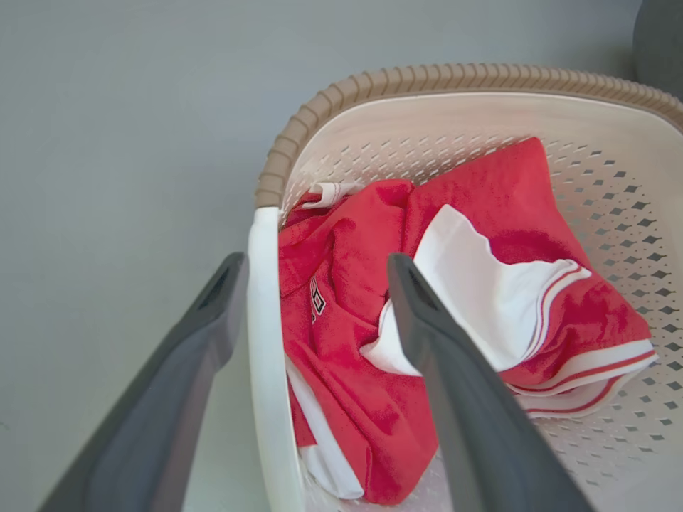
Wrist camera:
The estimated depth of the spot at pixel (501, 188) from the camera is twenty centimetres.
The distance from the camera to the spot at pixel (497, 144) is twenty centimetres.
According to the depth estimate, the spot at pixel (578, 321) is twenty-one centimetres from the camera.
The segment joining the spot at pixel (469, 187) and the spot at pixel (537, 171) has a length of four centimetres.
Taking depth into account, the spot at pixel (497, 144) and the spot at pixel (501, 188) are three centimetres apart.
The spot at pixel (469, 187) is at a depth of twenty centimetres.
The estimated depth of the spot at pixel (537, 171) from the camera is twenty centimetres.
